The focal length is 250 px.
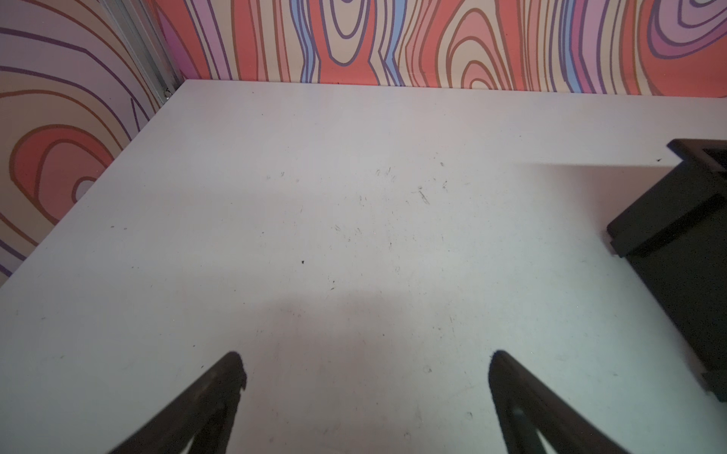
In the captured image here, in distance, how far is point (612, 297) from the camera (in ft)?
0.598

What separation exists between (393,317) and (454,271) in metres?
0.059

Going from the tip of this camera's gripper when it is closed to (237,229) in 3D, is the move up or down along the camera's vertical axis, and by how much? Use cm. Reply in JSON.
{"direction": "up", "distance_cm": 4.5}

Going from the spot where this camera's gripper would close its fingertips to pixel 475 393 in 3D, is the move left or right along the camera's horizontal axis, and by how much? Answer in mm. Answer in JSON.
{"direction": "right", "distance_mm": 64}

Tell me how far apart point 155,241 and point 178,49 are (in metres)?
0.315

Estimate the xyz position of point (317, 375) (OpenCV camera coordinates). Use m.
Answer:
(-0.028, 0.084, 0.149)

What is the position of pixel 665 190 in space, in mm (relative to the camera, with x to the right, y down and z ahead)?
(203, -20, 172)

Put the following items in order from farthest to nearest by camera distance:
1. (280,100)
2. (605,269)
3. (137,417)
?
(280,100)
(605,269)
(137,417)

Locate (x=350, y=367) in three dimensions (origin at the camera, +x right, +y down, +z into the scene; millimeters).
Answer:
(-9, 81, 152)

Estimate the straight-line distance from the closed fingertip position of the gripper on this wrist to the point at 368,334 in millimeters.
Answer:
72

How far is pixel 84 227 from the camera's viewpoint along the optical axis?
0.206 metres

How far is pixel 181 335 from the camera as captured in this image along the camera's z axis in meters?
0.160

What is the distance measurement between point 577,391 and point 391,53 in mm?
404

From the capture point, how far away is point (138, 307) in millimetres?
170

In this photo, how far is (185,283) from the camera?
0.594 ft

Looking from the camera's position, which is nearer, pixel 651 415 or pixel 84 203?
pixel 651 415

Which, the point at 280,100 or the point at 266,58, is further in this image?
the point at 266,58

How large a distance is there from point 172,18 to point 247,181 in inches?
11.10

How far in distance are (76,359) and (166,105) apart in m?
0.285

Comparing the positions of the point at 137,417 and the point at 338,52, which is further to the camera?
the point at 338,52

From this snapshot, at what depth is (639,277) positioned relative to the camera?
0.191 metres

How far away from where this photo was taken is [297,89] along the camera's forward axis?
35.5 centimetres

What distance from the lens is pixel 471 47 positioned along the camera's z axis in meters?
0.369

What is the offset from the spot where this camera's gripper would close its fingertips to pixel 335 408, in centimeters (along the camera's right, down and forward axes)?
(-1.6, 4.5, 4.6)

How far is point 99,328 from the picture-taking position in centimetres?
16.1

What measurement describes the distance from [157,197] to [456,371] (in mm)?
275

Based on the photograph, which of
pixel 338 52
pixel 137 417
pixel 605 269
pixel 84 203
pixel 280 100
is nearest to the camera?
pixel 137 417
